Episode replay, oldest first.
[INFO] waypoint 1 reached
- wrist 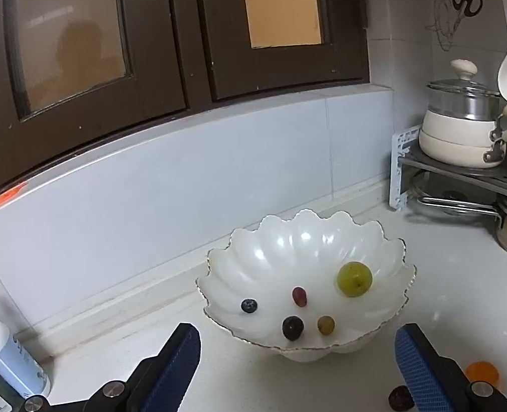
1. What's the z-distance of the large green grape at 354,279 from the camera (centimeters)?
Seen from the camera, the large green grape at 354,279 lies at a depth of 38.1 centimetres.
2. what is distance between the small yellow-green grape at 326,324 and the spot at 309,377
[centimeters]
distance from the small yellow-green grape at 326,324 to the spot at 309,377 is roughly 6.9 centimetres
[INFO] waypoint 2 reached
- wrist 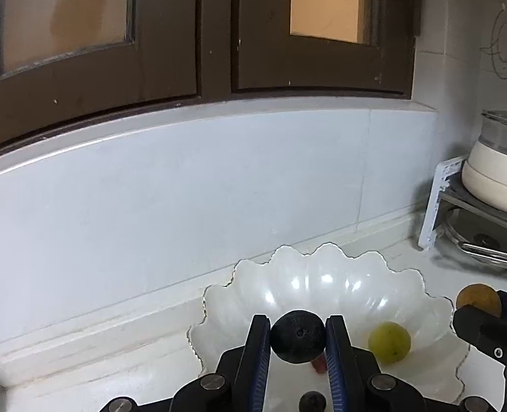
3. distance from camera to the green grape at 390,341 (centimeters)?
The depth of the green grape at 390,341 is 27.4 centimetres.
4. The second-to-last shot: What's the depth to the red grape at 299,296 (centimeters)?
The red grape at 299,296 appears at a camera distance of 40.1 centimetres.
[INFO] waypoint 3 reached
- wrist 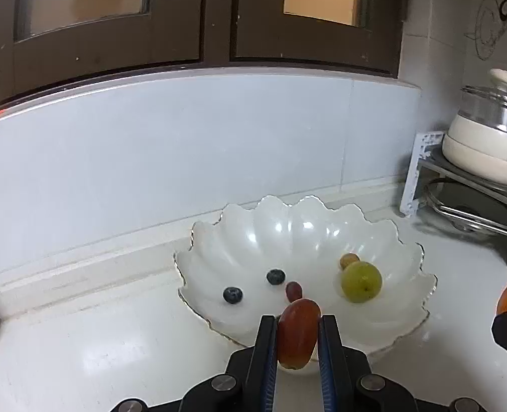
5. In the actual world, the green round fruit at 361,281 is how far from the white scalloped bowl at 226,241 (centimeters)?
The estimated distance from the white scalloped bowl at 226,241 to the green round fruit at 361,281 is 17.8 centimetres.
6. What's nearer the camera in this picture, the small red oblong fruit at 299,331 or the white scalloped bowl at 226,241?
Out of the small red oblong fruit at 299,331 and the white scalloped bowl at 226,241, closest to the camera is the small red oblong fruit.
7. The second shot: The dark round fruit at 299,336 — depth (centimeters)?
The scene depth at the dark round fruit at 299,336 is 10.8 centimetres.
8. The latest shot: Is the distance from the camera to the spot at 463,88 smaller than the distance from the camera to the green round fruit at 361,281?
No
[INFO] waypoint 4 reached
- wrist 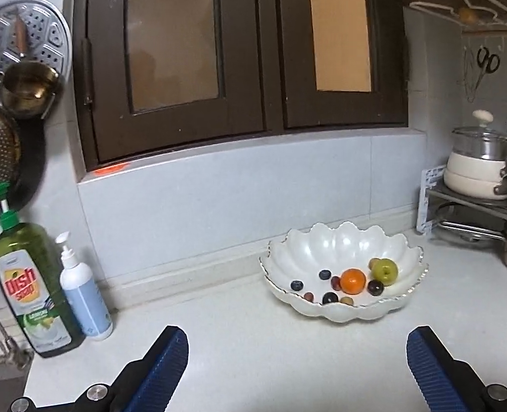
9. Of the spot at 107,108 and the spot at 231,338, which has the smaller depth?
Of the spot at 107,108 and the spot at 231,338, the camera is closer to the spot at 231,338.
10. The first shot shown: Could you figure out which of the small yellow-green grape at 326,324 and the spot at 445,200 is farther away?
For the small yellow-green grape at 326,324 versus the spot at 445,200, the deeper object is the spot at 445,200.
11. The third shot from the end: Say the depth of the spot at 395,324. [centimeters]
Along the camera's viewing axis, the spot at 395,324 is 28.6 centimetres out.
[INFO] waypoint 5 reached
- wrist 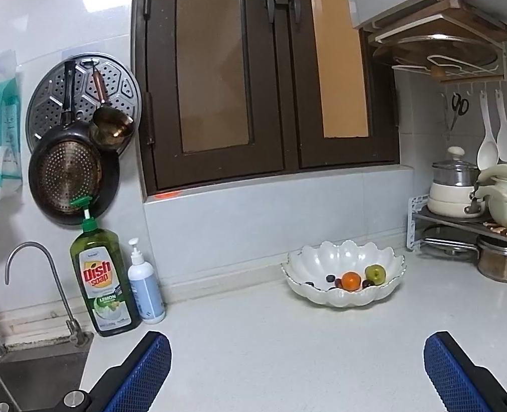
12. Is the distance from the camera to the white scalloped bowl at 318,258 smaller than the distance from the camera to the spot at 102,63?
No
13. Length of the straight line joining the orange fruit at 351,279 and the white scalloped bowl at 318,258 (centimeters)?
The distance of the orange fruit at 351,279 from the white scalloped bowl at 318,258 is about 14.2 centimetres.
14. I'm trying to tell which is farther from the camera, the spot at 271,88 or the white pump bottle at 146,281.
Measured from the camera, the farther of the spot at 271,88 and the white pump bottle at 146,281 is the spot at 271,88.
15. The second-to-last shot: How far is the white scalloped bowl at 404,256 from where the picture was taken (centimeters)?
The range from the camera to the white scalloped bowl at 404,256 is 50.9 centimetres.
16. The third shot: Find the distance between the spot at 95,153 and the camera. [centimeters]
From the lens, the spot at 95,153 is about 32.5 centimetres away.
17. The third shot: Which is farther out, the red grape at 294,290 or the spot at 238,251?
Seen from the camera, of the red grape at 294,290 and the spot at 238,251 the further one is the spot at 238,251.
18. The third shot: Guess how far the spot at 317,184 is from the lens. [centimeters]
Along the camera's viewing axis, the spot at 317,184 is 49.5 centimetres out.
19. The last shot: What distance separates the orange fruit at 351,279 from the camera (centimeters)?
The camera is separated from the orange fruit at 351,279 by 64.3 centimetres.
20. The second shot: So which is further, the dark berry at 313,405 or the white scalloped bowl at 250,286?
Between the dark berry at 313,405 and the white scalloped bowl at 250,286, the greater distance from the camera belongs to the white scalloped bowl.
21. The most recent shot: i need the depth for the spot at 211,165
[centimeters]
The spot at 211,165 appears at a camera distance of 77.6 centimetres.
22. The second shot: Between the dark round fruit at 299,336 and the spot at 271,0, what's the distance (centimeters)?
Measured in 3D, the distance from the dark round fruit at 299,336 to the spot at 271,0 is 39.4 centimetres.
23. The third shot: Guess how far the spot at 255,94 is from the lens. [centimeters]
Seen from the camera, the spot at 255,94 lies at a depth of 38.5 centimetres.
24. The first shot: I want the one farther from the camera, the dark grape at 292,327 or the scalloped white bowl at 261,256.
Seen from the camera, of the dark grape at 292,327 and the scalloped white bowl at 261,256 the further one is the scalloped white bowl.
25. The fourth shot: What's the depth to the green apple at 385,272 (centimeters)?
The camera sees the green apple at 385,272 at a depth of 47.9 centimetres.
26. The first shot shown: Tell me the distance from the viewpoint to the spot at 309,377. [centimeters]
The spot at 309,377 has a depth from the camera of 30.7 centimetres.
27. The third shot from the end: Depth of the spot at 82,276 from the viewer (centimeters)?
The spot at 82,276 has a depth from the camera of 35.6 centimetres.
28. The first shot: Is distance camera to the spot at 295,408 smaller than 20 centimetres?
No
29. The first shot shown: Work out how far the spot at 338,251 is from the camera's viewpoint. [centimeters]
The distance between the lens and the spot at 338,251 is 47.2 centimetres.
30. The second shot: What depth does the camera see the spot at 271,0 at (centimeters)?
The spot at 271,0 has a depth from the camera of 33.9 centimetres.
